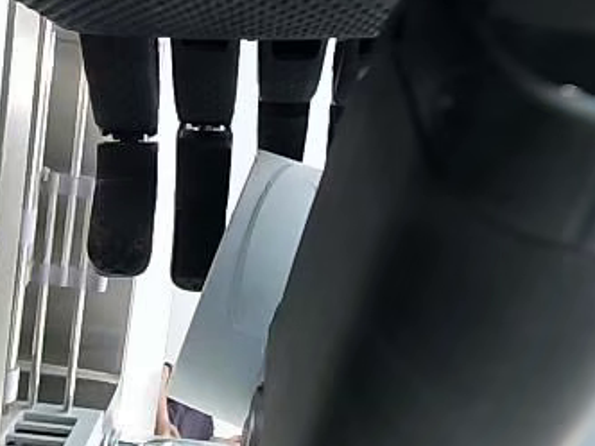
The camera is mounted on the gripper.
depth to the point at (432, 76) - 5.2cm.
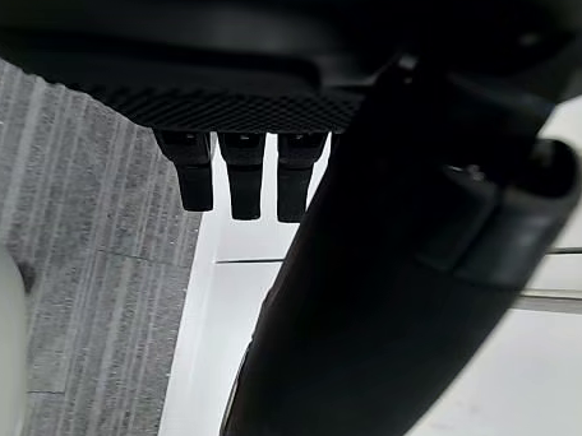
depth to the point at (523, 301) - 21.3cm.
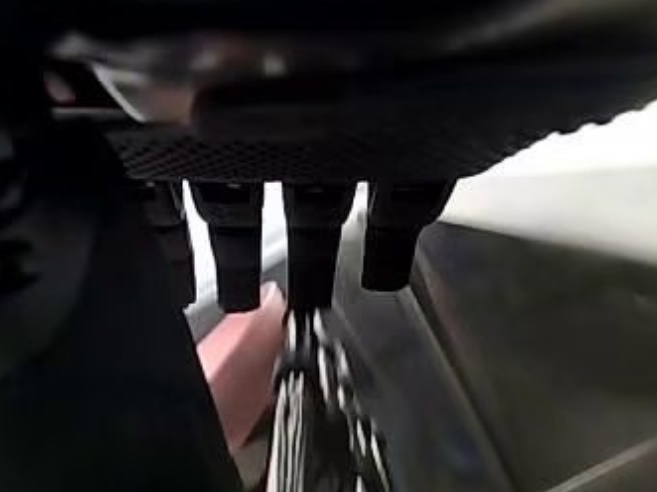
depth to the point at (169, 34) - 5.1cm.
